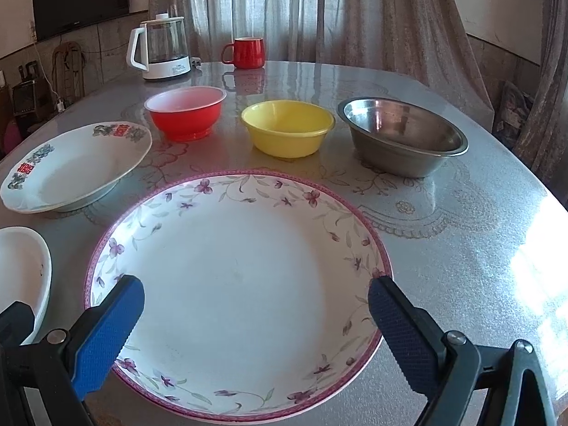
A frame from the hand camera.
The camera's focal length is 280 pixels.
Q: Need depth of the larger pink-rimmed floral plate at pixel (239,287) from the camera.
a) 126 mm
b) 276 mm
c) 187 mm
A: c) 187 mm
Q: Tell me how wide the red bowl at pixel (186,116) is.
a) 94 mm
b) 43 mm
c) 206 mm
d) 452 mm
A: a) 94 mm
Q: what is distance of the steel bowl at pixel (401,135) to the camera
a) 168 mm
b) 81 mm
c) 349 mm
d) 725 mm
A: c) 349 mm
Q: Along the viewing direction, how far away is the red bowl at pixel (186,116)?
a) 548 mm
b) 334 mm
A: b) 334 mm
